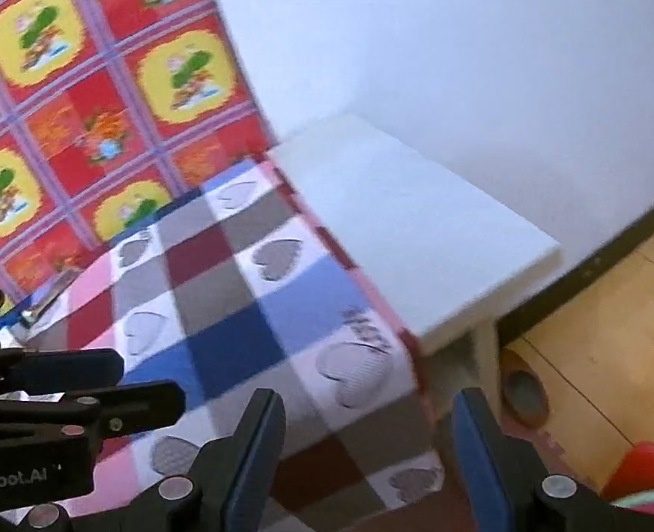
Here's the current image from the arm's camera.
Relative to the camera, the point at (547, 186) sits at a depth of 35.6 in.
Of the point at (116, 527) and the point at (362, 22), the one in front from the camera's view is the point at (116, 527).
From where the picture was taken, the point at (204, 81) is about 21.3 in away.
Comparing how far the point at (600, 273) and the point at (123, 109) are from the camera, the farther is the point at (600, 273).
The point at (316, 413) lies at roughly 12.1 in from the camera.
Between the point at (362, 22) and the point at (600, 273), the distance is 40.2 in.
